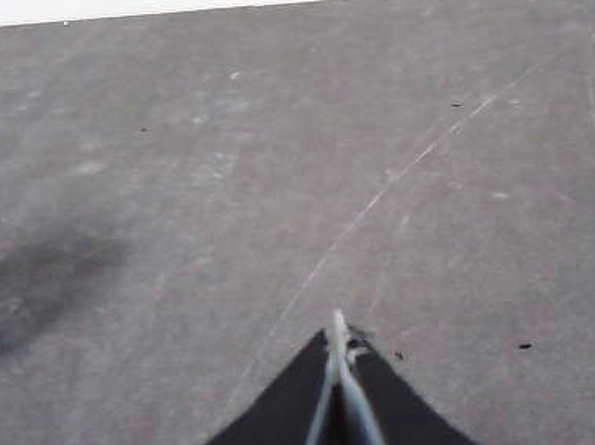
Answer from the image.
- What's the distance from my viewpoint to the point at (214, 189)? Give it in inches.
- 16.7 in
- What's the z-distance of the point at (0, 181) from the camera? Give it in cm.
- 46.2 cm
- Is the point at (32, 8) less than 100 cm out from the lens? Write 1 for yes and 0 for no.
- 1
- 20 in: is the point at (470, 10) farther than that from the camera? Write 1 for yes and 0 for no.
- 1
